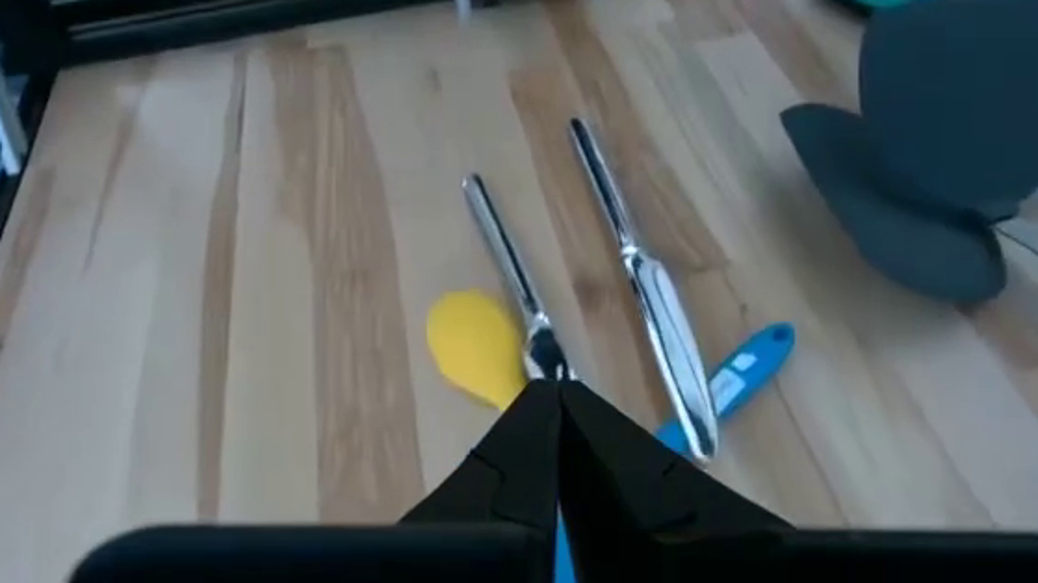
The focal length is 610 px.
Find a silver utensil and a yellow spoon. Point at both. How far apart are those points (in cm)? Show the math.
Silver utensil: at (671, 333), depth ≈ 28.0 cm
Yellow spoon: at (472, 335), depth ≈ 29.2 cm
Offset in the image plane ≈ 9.2 cm
Depth offset = 29.2 - 28.0 = 1.2 cm
Total distance = √(offset in the image plane² + depth offset²) = √(9.2² + 1.2²) = 9.3 cm
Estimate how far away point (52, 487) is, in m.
0.272
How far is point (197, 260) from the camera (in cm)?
33.8
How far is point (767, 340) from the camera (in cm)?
27.4
